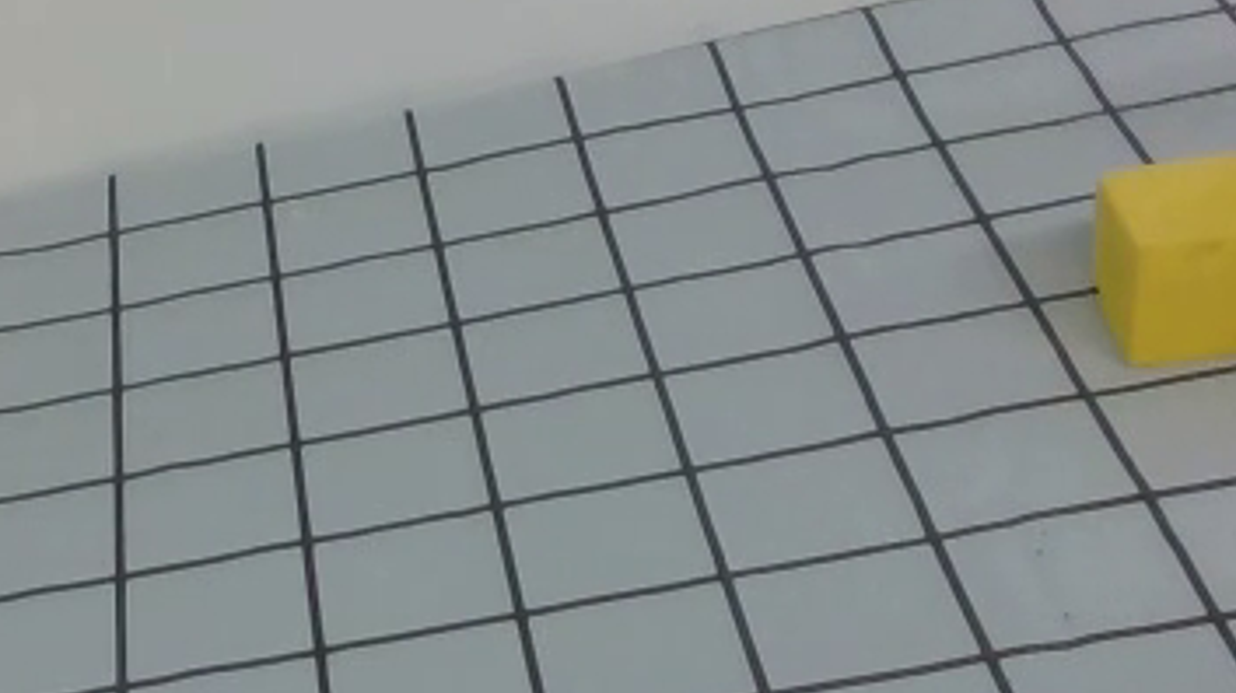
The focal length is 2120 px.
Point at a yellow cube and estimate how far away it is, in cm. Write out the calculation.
Location: (1192, 257)
Endpoints: (1193, 159), (1193, 362)
Size in pixels = 362 - 159 = 203 px
Real size ~ 5.1 cm
Distance from the camera = focal length * real size / size in pixels = 2120 * 5.1 / 203 = 53.3 cm
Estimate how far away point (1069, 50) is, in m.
0.665
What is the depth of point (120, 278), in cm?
65.9
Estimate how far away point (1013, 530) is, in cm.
51.1
